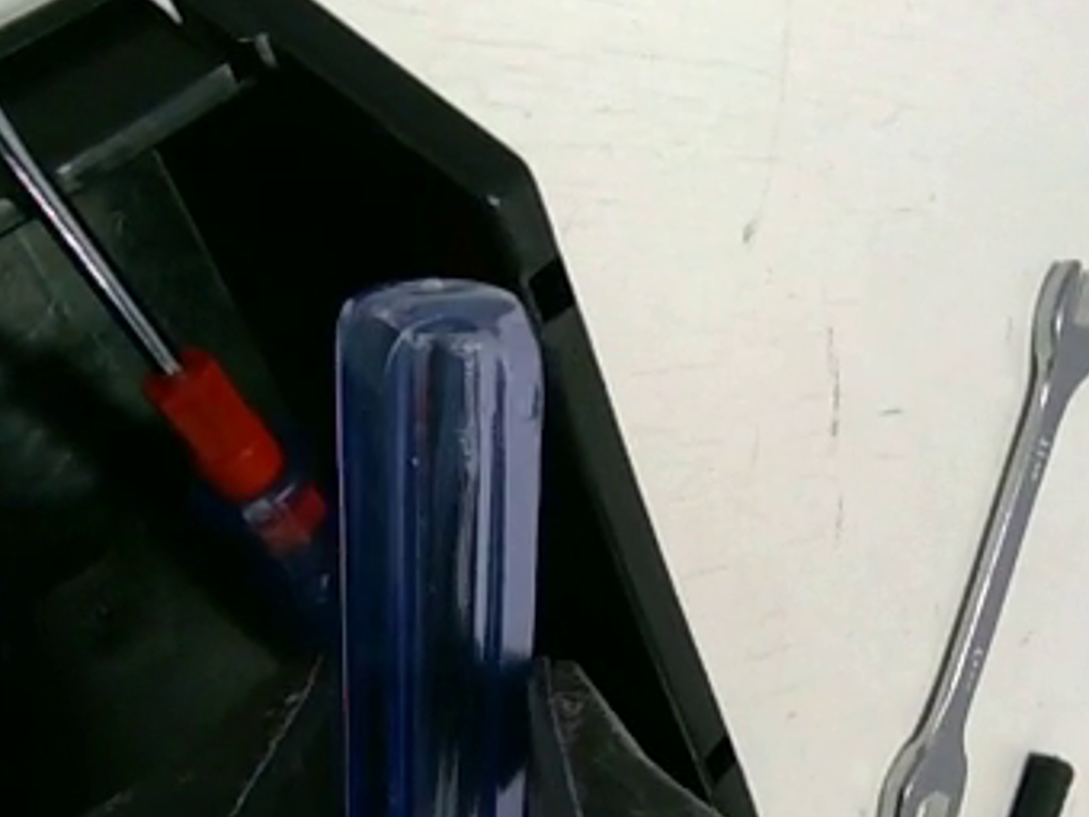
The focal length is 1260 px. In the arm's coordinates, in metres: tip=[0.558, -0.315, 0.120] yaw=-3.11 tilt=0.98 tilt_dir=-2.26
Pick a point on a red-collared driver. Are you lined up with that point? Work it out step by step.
Red-collared driver: at (222, 430)
Where the gripper would land if lowered straight down: (78, 561)
Gap right in the picture ~ 0.007 m
Gap up in the picture ~ 0.025 m
Picture right, in the arm's axes = (cos(yaw), sin(yaw)) = (cos(-3.11), sin(-3.11)) = (-1.000, -0.032)
Picture up, in the arm's axes = (-sin(yaw), cos(yaw)) = (0.032, -1.000)
Move = gap right * picture right + gap up * picture up = 0.007 * (-1.000, -0.032) + 0.025 * (0.032, -1.000) = (-0.006, -0.025) m
New position = tip + move = (0.558, -0.315) + (-0.006, -0.025) = (0.552, -0.340) m
Length of the move = sqrt((-0.006)**2 + (-0.025)**2) = 0.026 m
Lined up (within 0.02 m)? 0.026 >= 0.02, so no
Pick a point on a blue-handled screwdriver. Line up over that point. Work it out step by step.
Blue-handled screwdriver: at (430, 661)
Where the gripper would land if lowered straight down: (78, 561)
Gap right in the picture ~ -0.012 m, after correcting for the viewing angle (in raw pixels, the point is right of the landing spot)
Gap up in the picture ~ 0.008 m, after correcting for the viewing angle (in raw pixels, the point is below the landing spot)
Picture right, in the arm's axes = (cos(yaw), sin(yaw)) = (cos(-3.11), sin(-3.11)) = (-1.000, -0.032)
Picture up, in the arm's axes = (-sin(yaw), cos(yaw)) = (0.032, -1.000)
Move = gap right * picture right + gap up * picture up = -0.012 * (-1.000, -0.032) + 0.008 * (0.032, -1.000) = (0.012, -0.008) m
New position = tip + move = (0.558, -0.315) + (0.012, -0.008) = (0.570, -0.323) m
Length of the move = sqrt(0.012**2 + (-0.008)**2) = 0.014 m
Lined up already (within 0.02 m)? 0.014 < 0.02, so yes
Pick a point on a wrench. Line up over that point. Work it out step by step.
Wrench: at (1000, 565)
Where the gripper would land if lowered straight down: (78, 561)
Gap right in the picture ~ 0.351 m
Gap up in the picture ~ -0.056 m
Picture right, in the arm's axes = (cos(yaw), sin(yaw)) = (cos(-3.11), sin(-3.11)) = (-1.000, -0.032)
Picture up, in the arm's axes = (-sin(yaw), cos(yaw)) = (0.032, -1.000)
Move = gap right * picture right + gap up * picture up = 0.351 * (-1.000, -0.032) + (-0.056) * (0.032, -1.000) = (-0.353, 0.045) m
New position = tip + move = (0.558, -0.315) + (-0.353, 0.045) = (0.205, -0.270) m
Length of the move = sqrt((-0.353)**2 + 0.045**2) = 0.356 m
Lined up already (within 0.02 m)? 0.356 >= 0.02, so no
